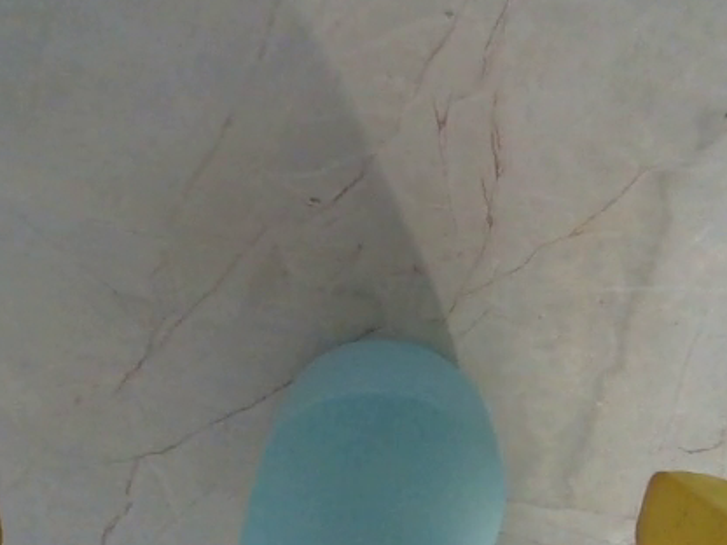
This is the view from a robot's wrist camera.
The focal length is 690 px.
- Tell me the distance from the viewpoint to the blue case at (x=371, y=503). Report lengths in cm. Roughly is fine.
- Depth: 11 centimetres.
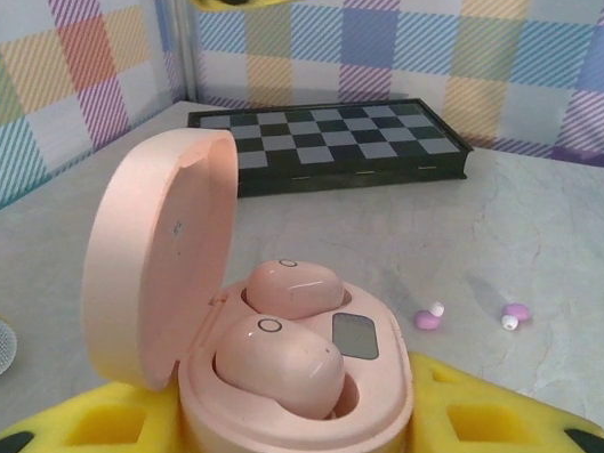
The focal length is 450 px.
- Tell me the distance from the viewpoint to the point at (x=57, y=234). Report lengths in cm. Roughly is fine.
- Depth: 49 centimetres.
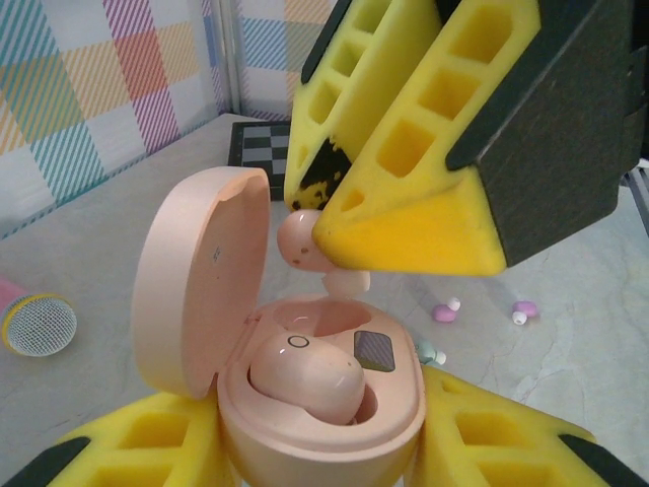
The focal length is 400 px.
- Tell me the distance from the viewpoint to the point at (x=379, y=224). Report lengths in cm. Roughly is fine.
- Depth: 8 centimetres.
